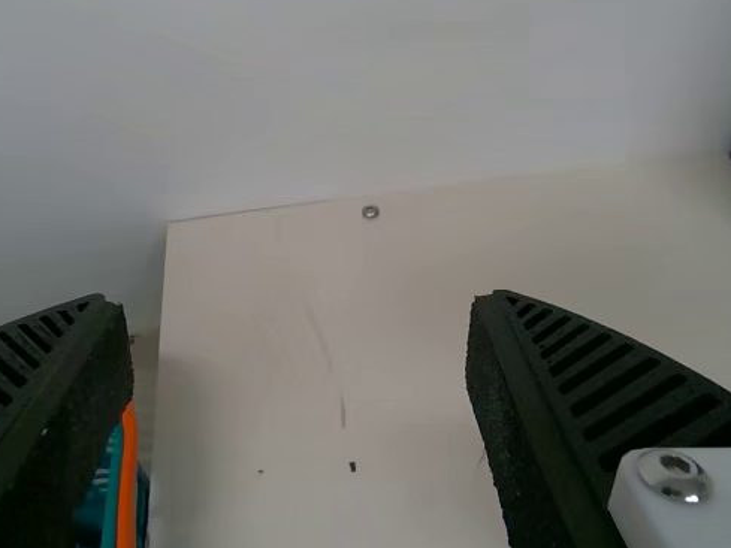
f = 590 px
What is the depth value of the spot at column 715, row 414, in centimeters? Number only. 8.4
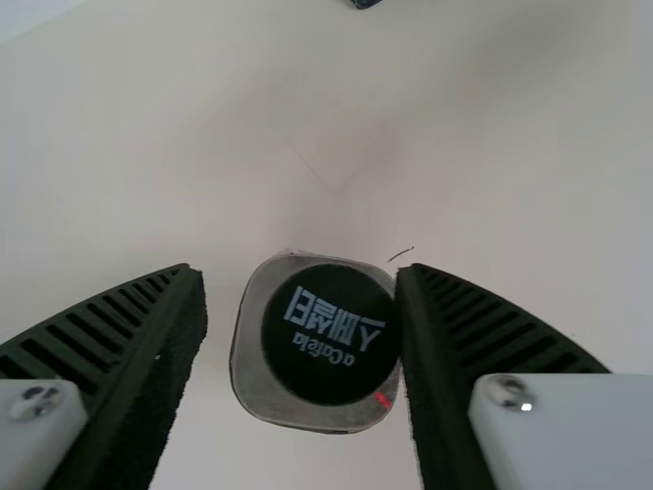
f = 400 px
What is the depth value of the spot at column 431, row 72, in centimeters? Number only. 32.7
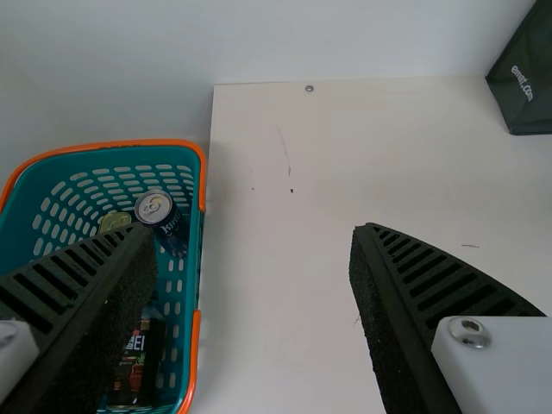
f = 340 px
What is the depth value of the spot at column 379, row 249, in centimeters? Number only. 10.2
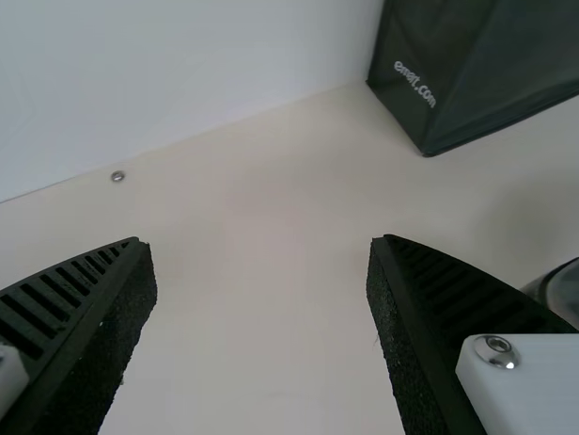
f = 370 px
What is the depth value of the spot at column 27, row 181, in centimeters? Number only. 36.6
